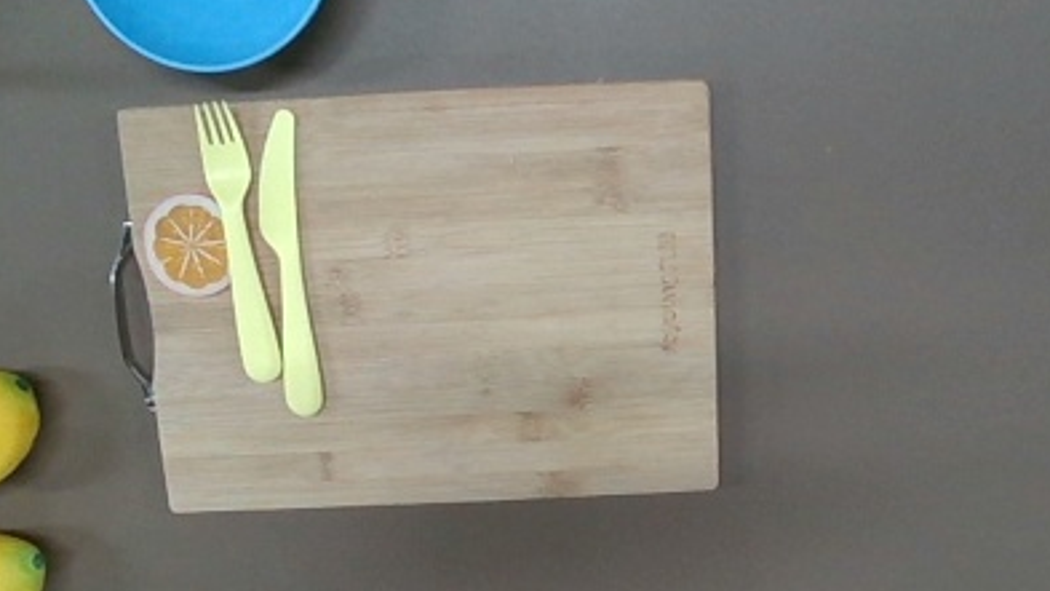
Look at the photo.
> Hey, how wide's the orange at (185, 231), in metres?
Roughly 0.043 m.
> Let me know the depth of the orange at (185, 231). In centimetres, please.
Roughly 58.1 cm.
